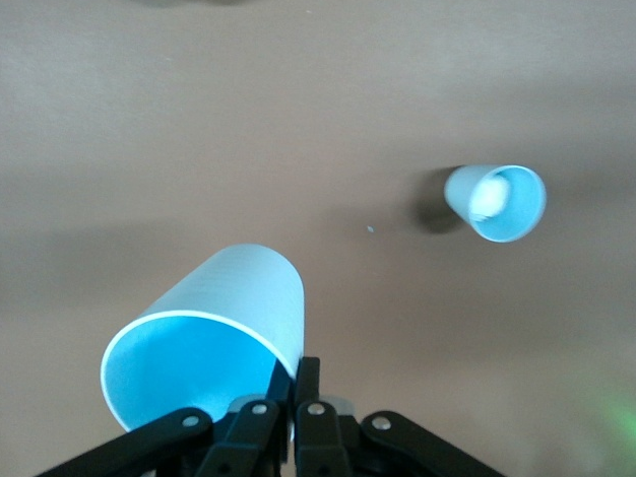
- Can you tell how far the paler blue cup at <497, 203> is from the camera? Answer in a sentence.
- Seen from the camera, the paler blue cup at <497, 203> lies at a depth of 43.1 cm.
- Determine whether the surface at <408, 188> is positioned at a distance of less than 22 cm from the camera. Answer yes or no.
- No
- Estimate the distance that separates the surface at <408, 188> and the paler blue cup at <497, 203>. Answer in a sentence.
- A string stretched from the surface at <408, 188> to the paler blue cup at <497, 203> would measure 9.8 cm.
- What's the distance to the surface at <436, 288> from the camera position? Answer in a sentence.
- Looking through the camera, the surface at <436, 288> is about 49.5 cm away.
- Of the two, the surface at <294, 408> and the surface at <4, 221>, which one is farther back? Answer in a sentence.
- Out of the surface at <294, 408> and the surface at <4, 221>, the one further from the camera is the surface at <4, 221>.
